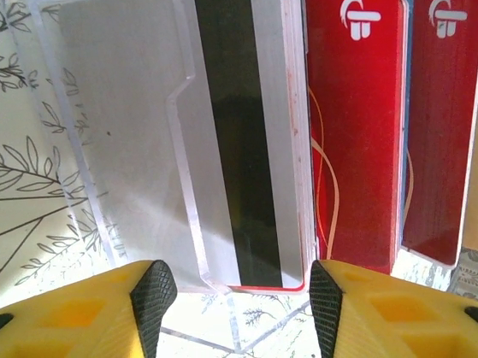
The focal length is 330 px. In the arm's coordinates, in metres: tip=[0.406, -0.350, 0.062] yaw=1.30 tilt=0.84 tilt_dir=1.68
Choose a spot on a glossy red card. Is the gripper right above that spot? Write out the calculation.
Glossy red card: pixel (449, 25)
Spot straight below the gripper: (220, 267)
Gap right in the picture ≈ 0.043 m
Gap up in the picture ≈ 0.067 m
Picture right, in the arm's axes = (cos(yaw), sin(yaw)) = (cos(1.30), sin(1.30)) = (0.267, 0.964)
Picture up, in the arm's axes = (-sin(yaw), cos(yaw)) = (-0.964, 0.267)
Move = gap right * picture right + gap up * picture up = 0.043 * (0.267, 0.964) + 0.067 * (-0.964, 0.267) = (-0.053, 0.059) m
New position = tip + move = (0.406, -0.350) + (-0.053, 0.059) = (0.353, -0.291) m
Length of the move = sqrt((-0.053)^2 + 0.059^2) = 0.079 m
Lined up (within 0.02 m)? 0.079 >= 0.02, so no
